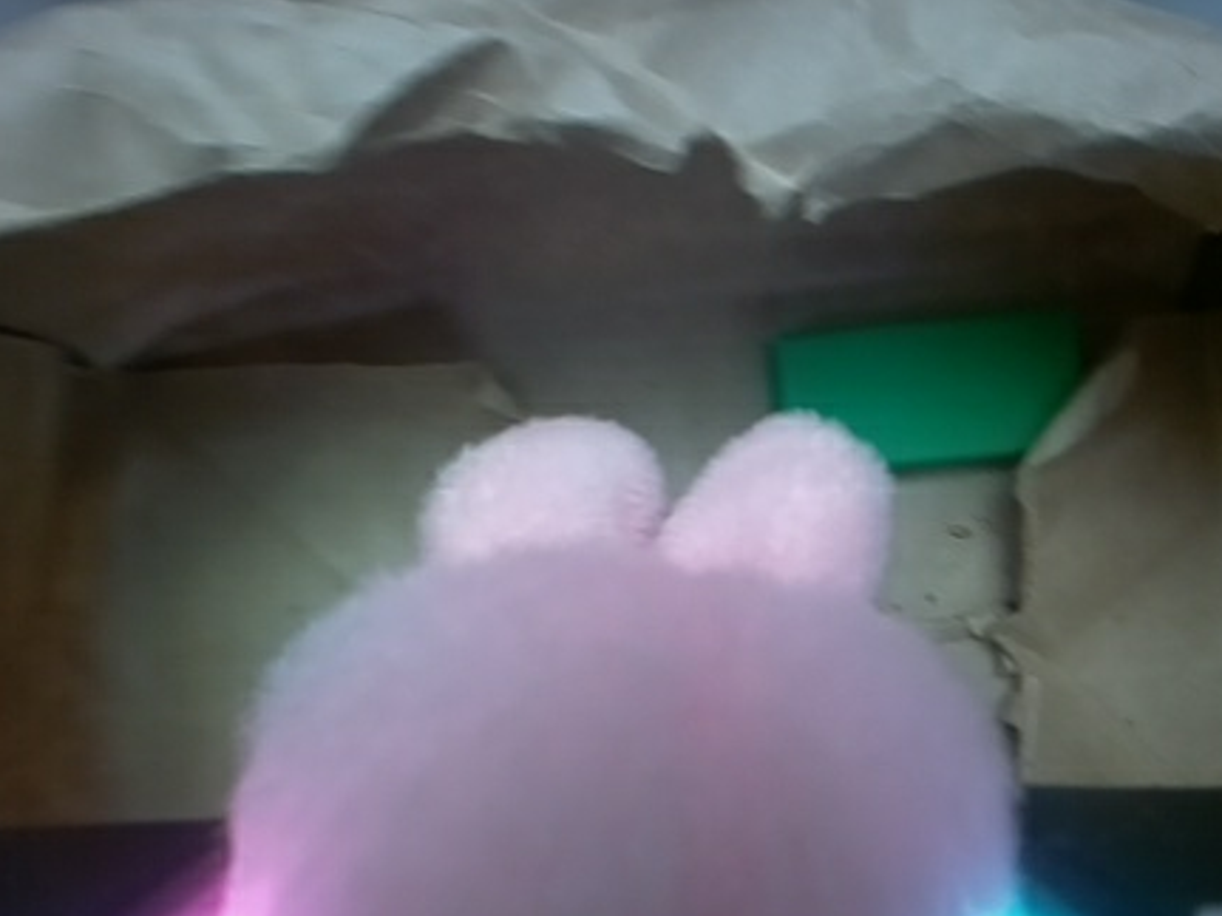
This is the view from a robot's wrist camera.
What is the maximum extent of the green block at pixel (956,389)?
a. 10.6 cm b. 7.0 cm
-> b
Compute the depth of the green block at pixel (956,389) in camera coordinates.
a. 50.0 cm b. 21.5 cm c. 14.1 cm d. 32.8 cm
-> b
